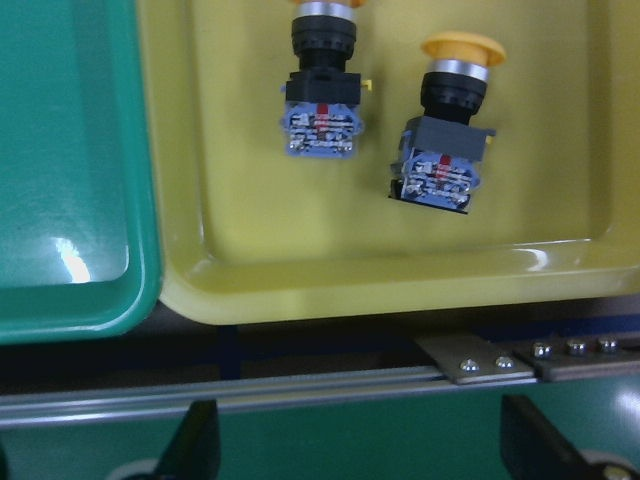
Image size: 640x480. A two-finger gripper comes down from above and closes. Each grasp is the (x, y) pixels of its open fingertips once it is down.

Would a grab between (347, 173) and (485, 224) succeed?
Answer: Yes

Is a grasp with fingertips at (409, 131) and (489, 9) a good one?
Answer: No

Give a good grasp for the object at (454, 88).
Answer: [[379, 116], [496, 143]]

